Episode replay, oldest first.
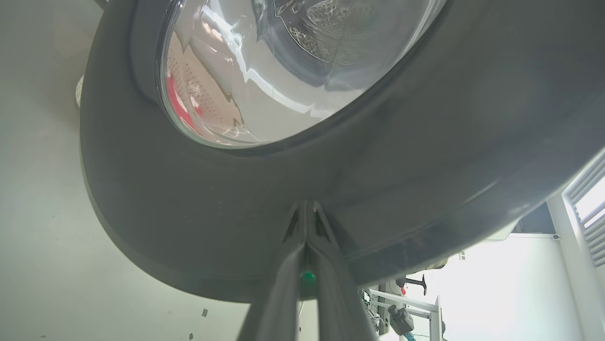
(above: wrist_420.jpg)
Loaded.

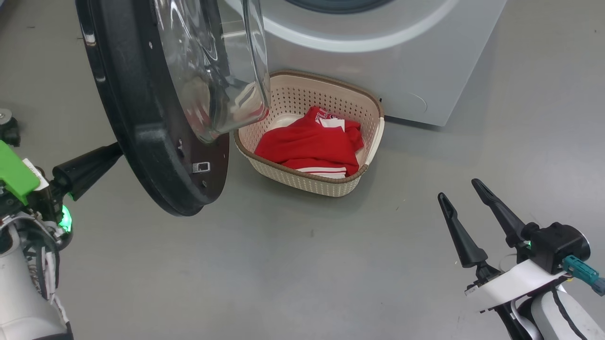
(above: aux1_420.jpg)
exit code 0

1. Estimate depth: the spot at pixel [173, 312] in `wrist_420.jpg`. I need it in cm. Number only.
57.2
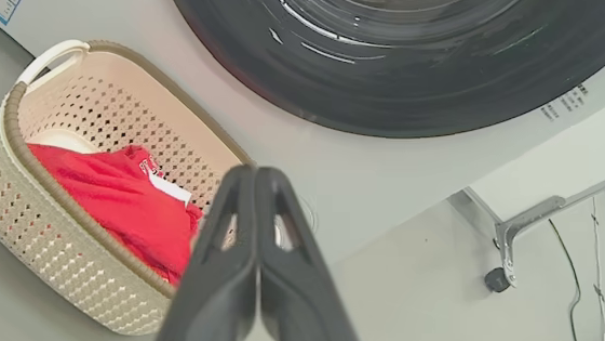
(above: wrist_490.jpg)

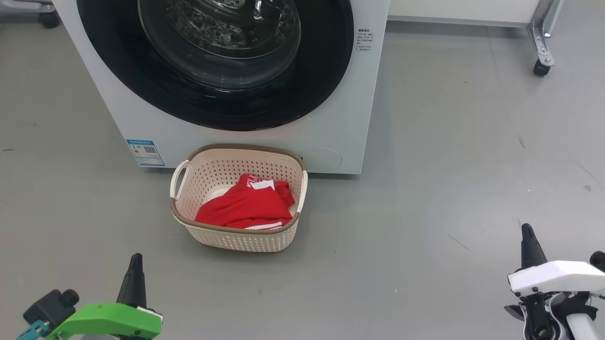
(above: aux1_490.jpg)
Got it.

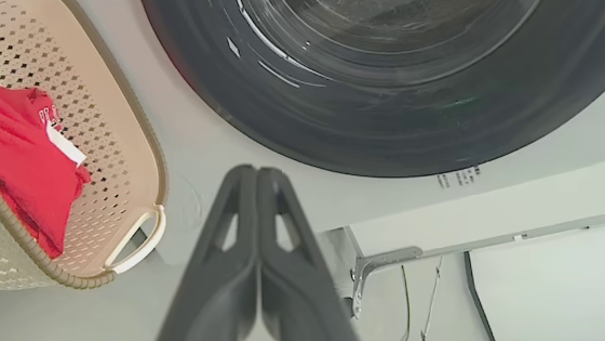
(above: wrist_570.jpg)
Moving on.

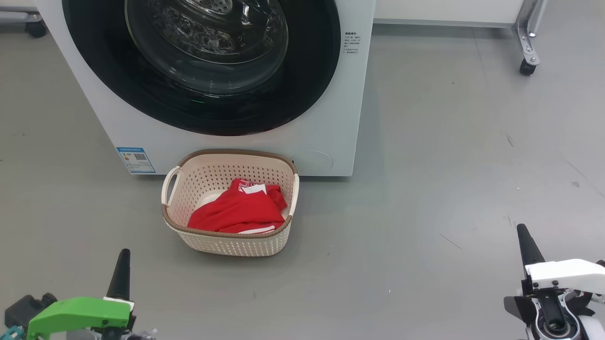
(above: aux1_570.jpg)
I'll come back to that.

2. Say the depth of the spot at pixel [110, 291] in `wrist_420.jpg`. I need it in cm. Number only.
43.7
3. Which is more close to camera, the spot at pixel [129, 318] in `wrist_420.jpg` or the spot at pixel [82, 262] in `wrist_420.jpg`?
spot at pixel [82, 262] in `wrist_420.jpg`
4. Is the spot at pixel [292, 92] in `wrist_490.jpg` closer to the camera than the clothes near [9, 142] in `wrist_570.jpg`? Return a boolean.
False
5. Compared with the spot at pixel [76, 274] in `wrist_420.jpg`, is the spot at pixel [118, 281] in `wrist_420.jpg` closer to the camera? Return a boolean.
False
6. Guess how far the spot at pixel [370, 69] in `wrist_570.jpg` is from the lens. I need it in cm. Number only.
54.8
